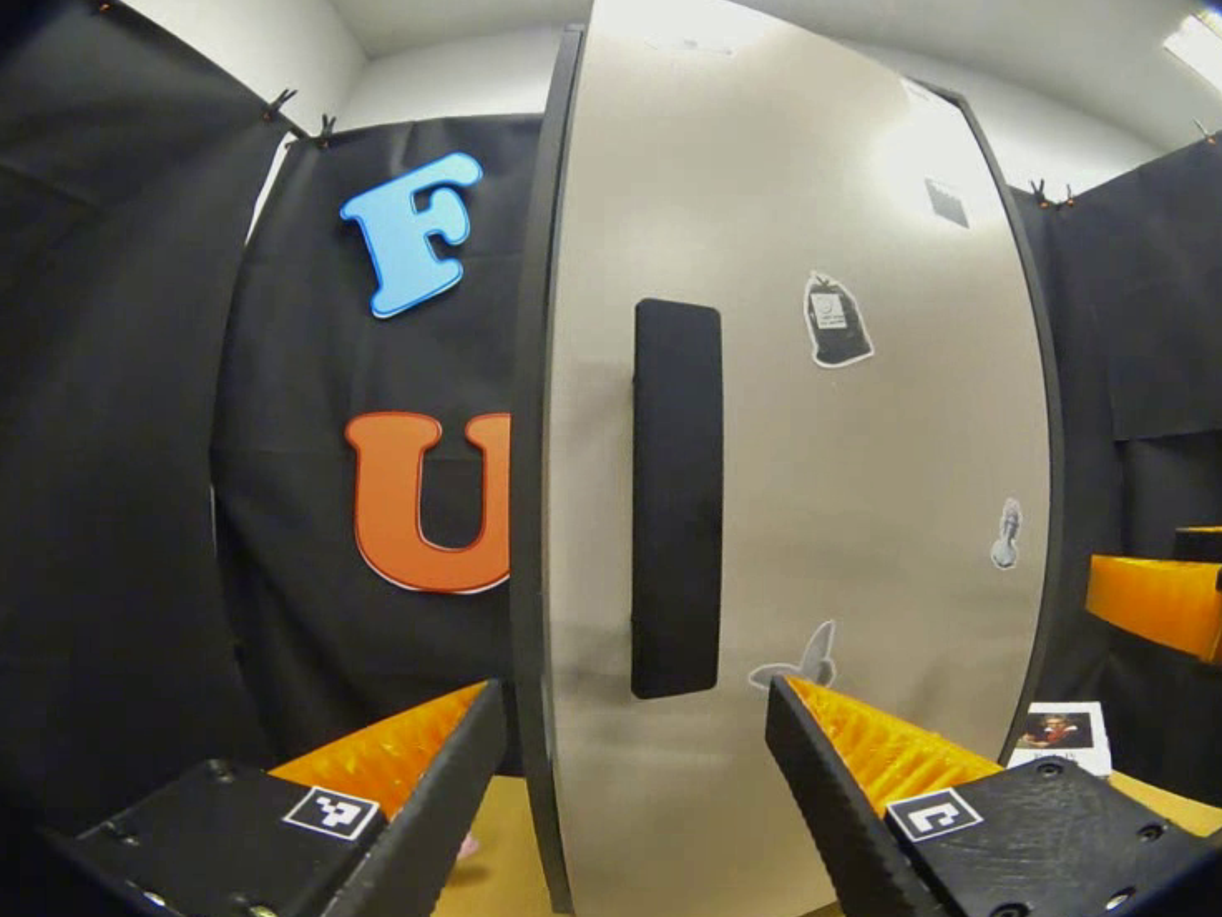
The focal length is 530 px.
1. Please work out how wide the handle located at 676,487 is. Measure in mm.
Probably around 42 mm.
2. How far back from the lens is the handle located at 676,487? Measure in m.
Its depth is about 0.246 m.
